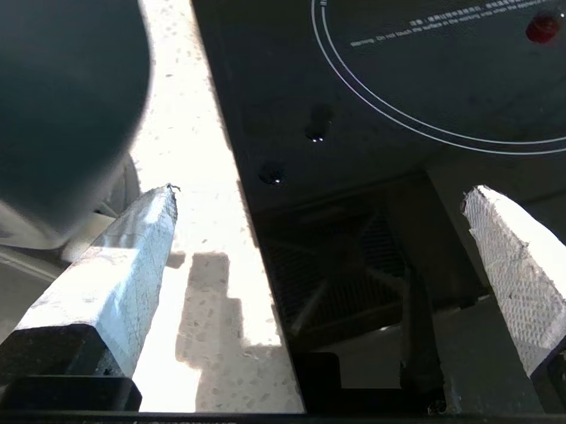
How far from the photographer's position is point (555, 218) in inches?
6.47

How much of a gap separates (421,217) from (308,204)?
0.159 feet

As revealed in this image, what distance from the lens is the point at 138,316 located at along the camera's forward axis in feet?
0.215

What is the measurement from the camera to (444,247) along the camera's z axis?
15.8 centimetres

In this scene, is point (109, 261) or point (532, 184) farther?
point (532, 184)

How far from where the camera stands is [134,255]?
0.065 meters

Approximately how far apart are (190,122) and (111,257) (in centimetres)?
13.4

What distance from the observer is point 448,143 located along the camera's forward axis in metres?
0.178

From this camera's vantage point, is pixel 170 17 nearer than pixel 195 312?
No

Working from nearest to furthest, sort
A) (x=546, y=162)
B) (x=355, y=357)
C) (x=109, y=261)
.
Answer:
1. (x=109, y=261)
2. (x=355, y=357)
3. (x=546, y=162)

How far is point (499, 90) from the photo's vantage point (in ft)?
0.625

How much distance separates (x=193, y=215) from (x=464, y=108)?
13.9cm

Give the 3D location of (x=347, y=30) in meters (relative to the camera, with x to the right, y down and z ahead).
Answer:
(0.035, -0.098, 0.207)

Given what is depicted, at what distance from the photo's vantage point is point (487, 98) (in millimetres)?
188

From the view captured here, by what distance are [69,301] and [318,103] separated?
0.154 meters

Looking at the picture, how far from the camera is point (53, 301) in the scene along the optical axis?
5.6 cm

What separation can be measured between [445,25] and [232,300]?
0.603 ft

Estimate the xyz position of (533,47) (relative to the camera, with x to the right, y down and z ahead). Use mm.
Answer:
(133, -88, 202)

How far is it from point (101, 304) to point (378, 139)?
150mm

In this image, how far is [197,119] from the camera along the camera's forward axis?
0.613 ft

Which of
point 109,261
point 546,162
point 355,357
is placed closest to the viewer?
point 109,261

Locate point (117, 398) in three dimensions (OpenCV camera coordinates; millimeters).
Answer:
(-20, 22, 45)
